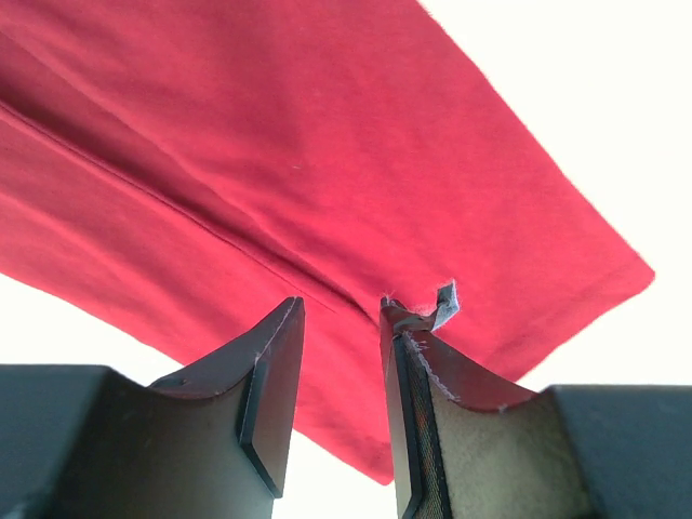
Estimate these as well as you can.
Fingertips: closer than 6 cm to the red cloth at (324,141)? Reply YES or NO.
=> NO
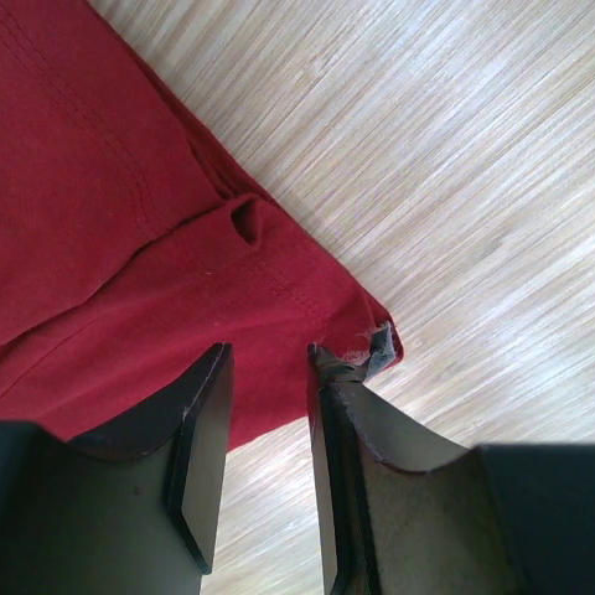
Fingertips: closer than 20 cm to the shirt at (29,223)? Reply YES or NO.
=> YES
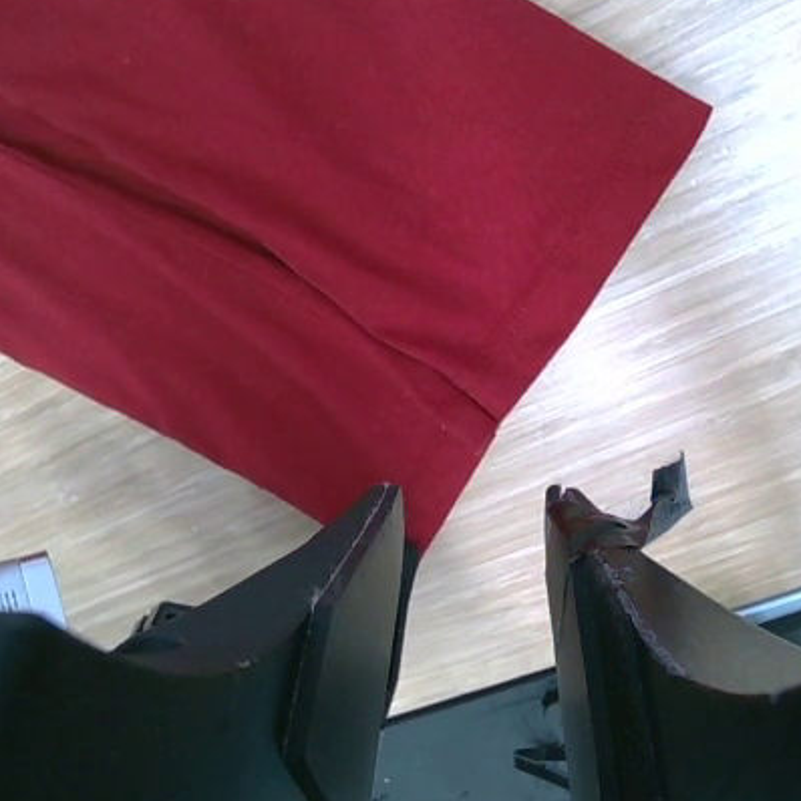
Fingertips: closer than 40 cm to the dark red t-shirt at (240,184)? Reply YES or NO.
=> YES
